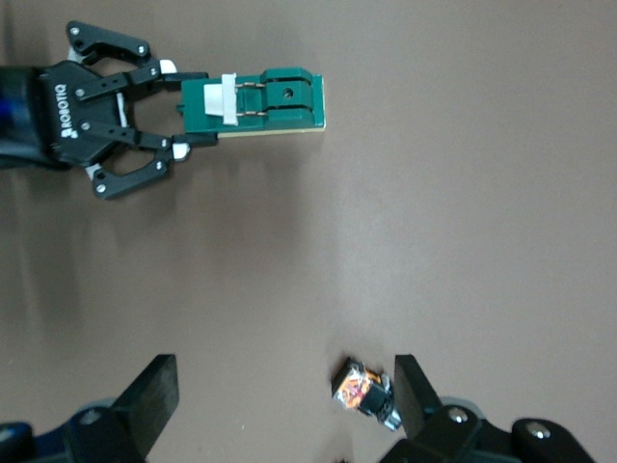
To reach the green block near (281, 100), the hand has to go left.
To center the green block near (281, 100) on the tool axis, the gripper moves 1 centimetre to the left and 15 centimetres up.
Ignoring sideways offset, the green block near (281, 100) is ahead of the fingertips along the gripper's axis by 15 centimetres.
